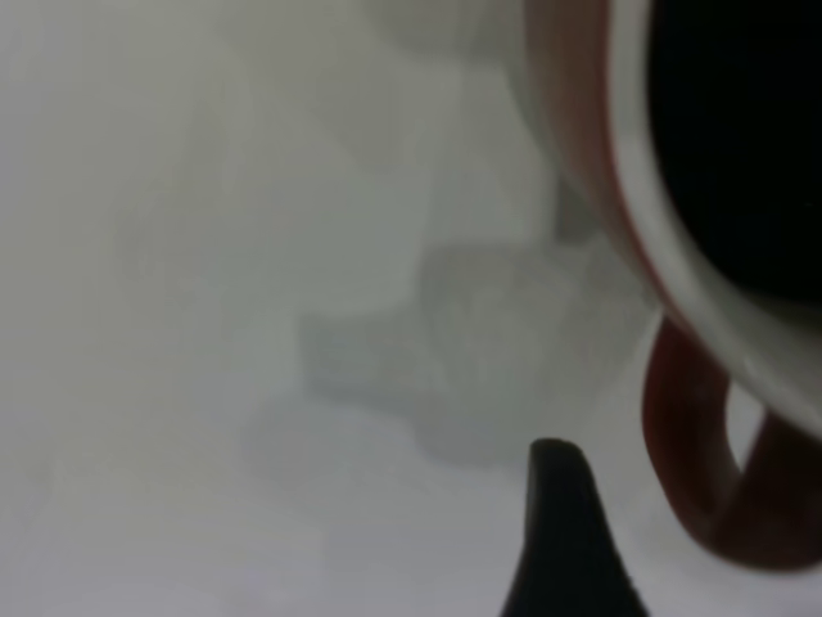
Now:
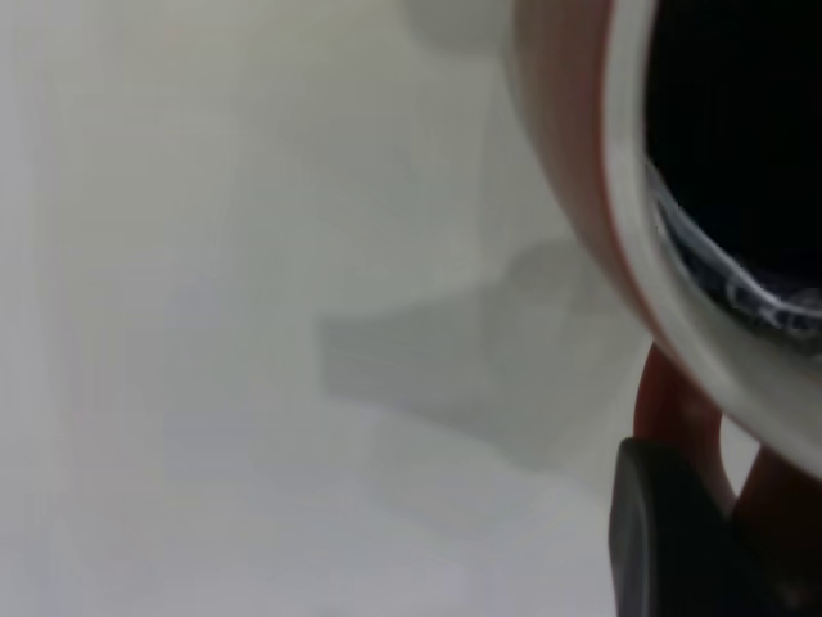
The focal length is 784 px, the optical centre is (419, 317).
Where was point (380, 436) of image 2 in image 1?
[446, 121]
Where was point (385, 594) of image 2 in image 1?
[396, 335]
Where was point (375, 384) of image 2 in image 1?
[458, 47]
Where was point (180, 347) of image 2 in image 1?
out of view
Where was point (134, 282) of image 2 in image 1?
out of view
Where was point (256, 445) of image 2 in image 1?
[289, 109]
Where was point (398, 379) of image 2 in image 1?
[489, 44]
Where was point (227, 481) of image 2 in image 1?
[242, 154]
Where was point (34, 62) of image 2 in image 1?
out of view
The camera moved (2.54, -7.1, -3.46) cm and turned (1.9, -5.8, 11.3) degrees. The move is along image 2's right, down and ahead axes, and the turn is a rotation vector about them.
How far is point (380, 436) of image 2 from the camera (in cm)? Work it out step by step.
Match in image 1: (446, 121)
Lens distortion: small
With the camera's turn undone = (446, 121) rotated by (-1.9, 5.8, -11.3) degrees = (488, 138)
Parallax in y = 138 - 436 = -298 px
Pixels from centre = 138 - 317 = -179 px
Depth = (focal length * move down - pixels from centre * move ahead) / parallax = (784 * (-7.1) - (-179) * (-3.46)) / (-298) = (-5566.4 - 619.34) / (-298) = -6185.74 / (-298) = 20.8 cm
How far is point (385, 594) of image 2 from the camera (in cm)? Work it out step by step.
Match in image 1: (396, 335)
Lens distortion: small
With the camera's turn undone = (396, 335) rotated by (-1.9, 5.8, -11.3) degrees = (482, 357)
Parallax in y = 357 - 594 = -237 px
Pixels from centre = 357 - 317 = 40 px
Depth = (focal length * move down - pixels from centre * move ahead) / parallax = (784 * (-7.1) - 40 * (-3.46)) / (-237) = (-5566.4 - (-138.4)) / (-237) = -5428 / (-237) = 22.9 cm
